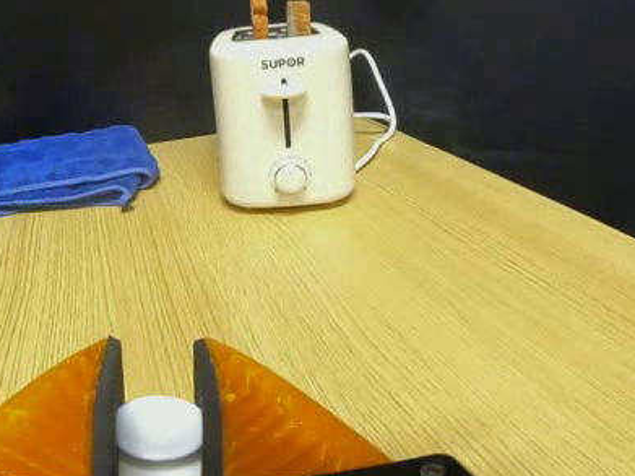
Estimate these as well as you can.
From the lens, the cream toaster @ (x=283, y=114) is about 16.3 inches away.
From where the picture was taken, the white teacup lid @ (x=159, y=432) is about 4.2 inches away.
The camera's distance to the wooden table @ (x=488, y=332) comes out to 11.2 inches.
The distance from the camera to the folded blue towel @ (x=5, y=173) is 19.2 inches.
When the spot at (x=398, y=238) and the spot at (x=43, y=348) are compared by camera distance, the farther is the spot at (x=398, y=238).
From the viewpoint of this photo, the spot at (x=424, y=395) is 9.5 inches away.
